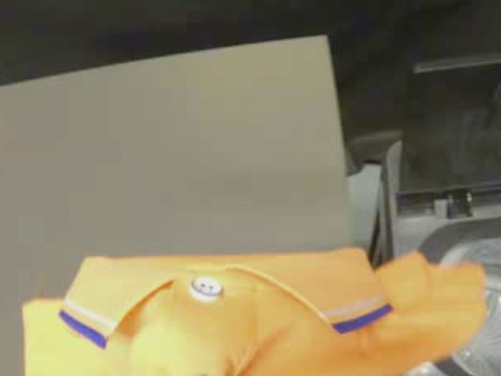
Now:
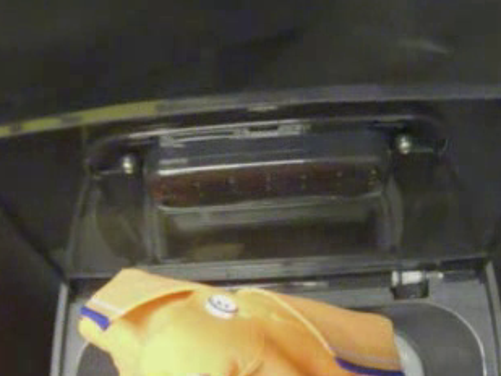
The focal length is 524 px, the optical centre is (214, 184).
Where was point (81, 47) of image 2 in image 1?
[306, 11]
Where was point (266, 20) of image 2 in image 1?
out of view
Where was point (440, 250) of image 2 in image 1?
out of view
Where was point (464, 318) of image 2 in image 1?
out of view
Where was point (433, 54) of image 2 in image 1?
out of view
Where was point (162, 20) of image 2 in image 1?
out of view
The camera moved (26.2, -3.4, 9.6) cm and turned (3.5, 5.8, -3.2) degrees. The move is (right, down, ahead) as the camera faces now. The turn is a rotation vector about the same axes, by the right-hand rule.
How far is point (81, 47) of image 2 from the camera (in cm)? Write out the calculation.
In image 1: (306, 11)
Lens distortion: too large to triangulate
Estimated depth ≈ 68.7 cm
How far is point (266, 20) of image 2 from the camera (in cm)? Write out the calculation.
In image 1: out of view, so can't triangulate
Estimated depth ≈ 67.6 cm
